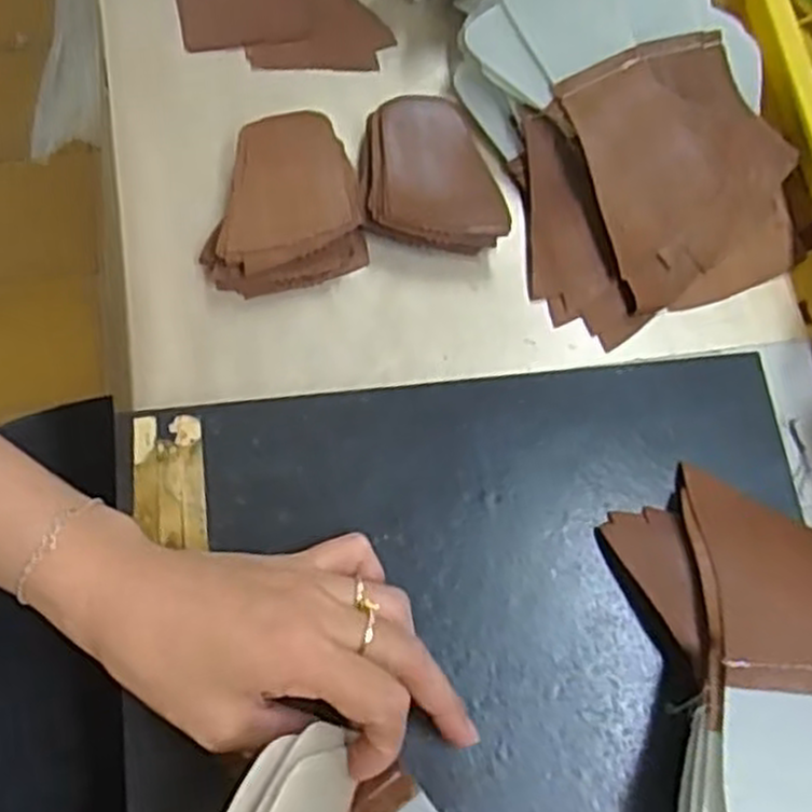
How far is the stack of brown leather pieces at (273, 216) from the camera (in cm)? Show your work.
Endpoints: (284, 113), (284, 291)
True size ≈ 9.1 cm
Apparent size = 291 - 113 = 178 px
Focal length ≈ 860 px
Depth = focal length × true size / apparent size = 860 × 9.1 / 178 = 44.0 cm
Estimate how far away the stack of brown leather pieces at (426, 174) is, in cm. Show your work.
Endpoints: (437, 96), (437, 249)
True size ≈ 7.9 cm
Apparent size = 249 - 96 = 153 px
Depth = focal length × true size / apparent size = 860 × 7.9 / 153 = 44.4 cm
